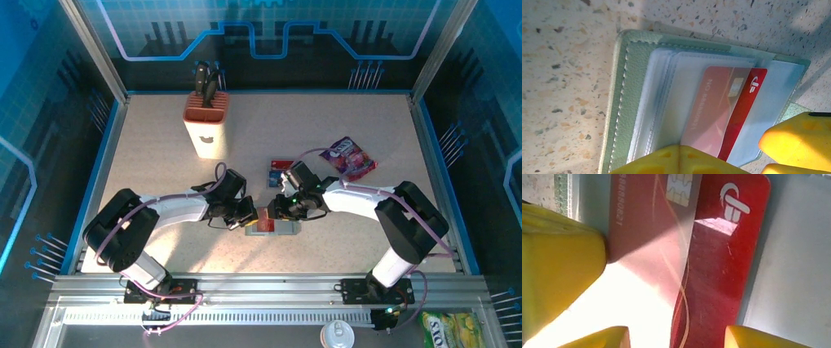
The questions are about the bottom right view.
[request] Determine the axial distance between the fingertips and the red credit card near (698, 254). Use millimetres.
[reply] Roughly 24 millimetres.
